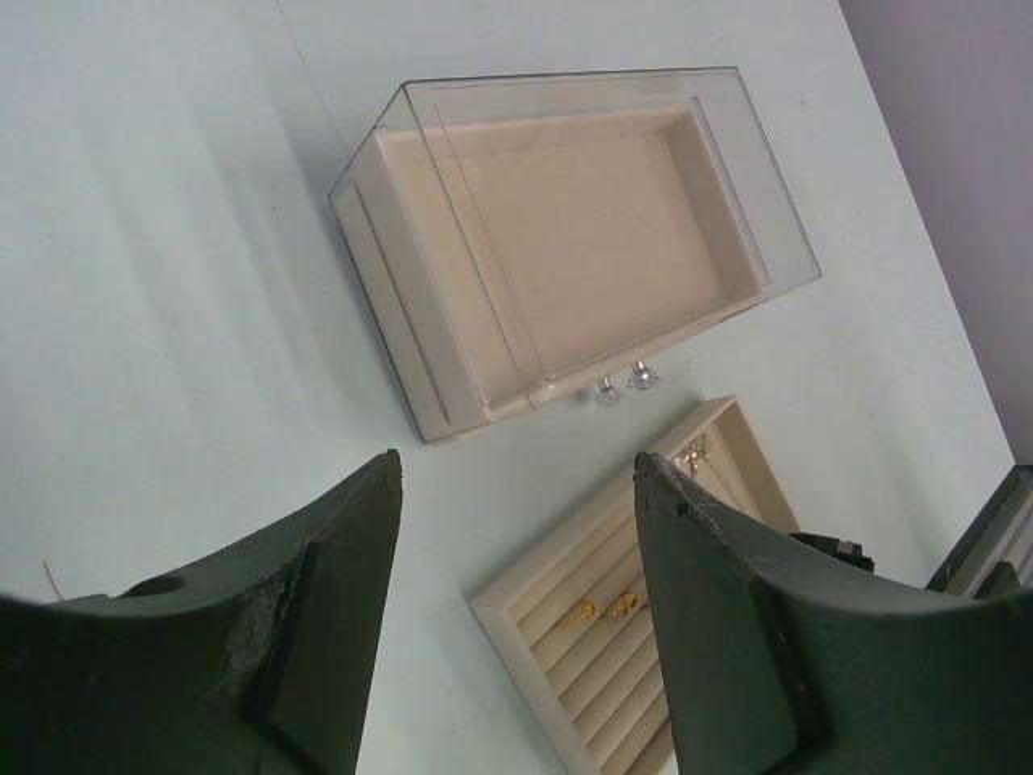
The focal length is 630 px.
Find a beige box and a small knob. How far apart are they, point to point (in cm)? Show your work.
Beige box: at (546, 226), depth ≈ 33.9 cm
Small knob: at (643, 378), depth ≈ 34.5 cm
Gap across the image ≈ 9.7 cm
Depth gap = 34.5 - 33.9 = 0.6 cm
Total distance = sqrt(gap across the image^2 + depth gap^2) = sqrt(9.7^2 + 0.6^2) = 9.7 cm
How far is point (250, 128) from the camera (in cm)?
30.5
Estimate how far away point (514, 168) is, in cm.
33.4
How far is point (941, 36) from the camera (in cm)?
71.3
